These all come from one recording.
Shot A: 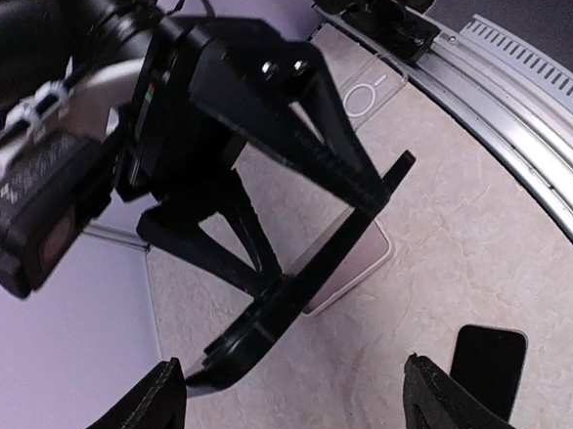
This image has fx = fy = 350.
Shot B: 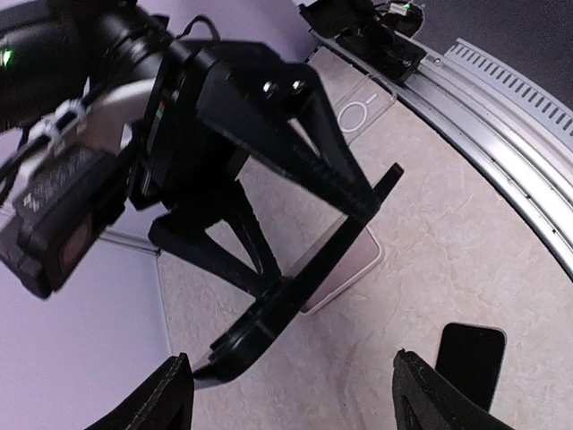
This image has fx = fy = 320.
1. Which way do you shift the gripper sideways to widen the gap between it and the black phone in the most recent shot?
Left
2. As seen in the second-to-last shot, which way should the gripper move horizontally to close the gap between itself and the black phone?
Right
